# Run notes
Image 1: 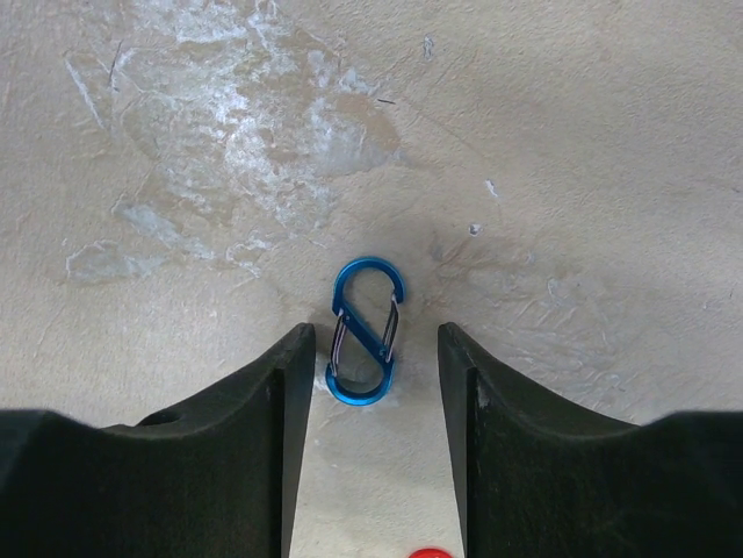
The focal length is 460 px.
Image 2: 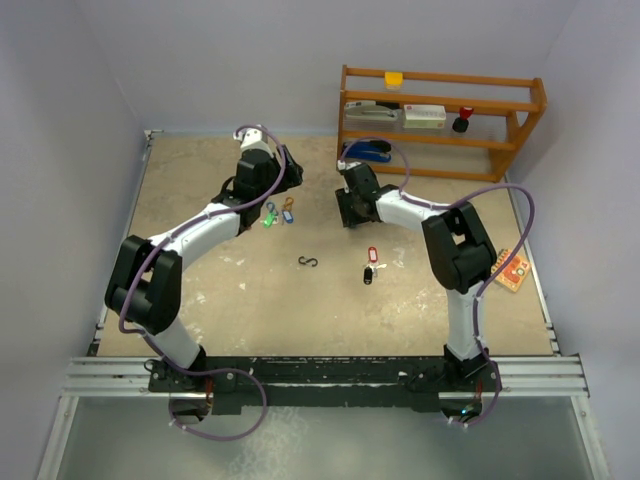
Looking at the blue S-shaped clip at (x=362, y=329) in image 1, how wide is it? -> about 0.8 in
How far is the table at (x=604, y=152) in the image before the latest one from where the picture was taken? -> about 5.3 in
